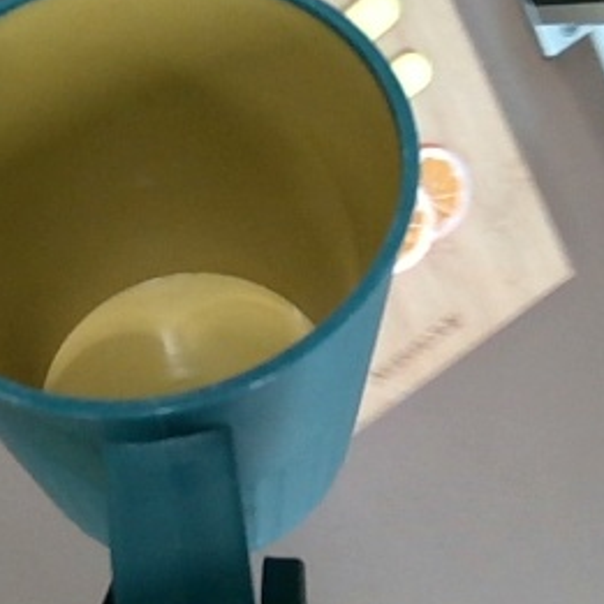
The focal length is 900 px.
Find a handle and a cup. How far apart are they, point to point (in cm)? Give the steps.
Handle: at (177, 521), depth: about 12.0 cm
Cup: at (135, 186), depth: about 19.1 cm
Offset in the image plane: about 5.6 cm
Depth offset = 19.1 - 12.0 = 7.1 cm
Straight-line distance = sqrt(offset in the image plane^2 + depth offset^2) = sqrt(5.6^2 + 7.1^2) = 9.0 cm
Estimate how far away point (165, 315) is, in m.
0.222
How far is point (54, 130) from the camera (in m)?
0.166
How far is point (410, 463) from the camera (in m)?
0.620
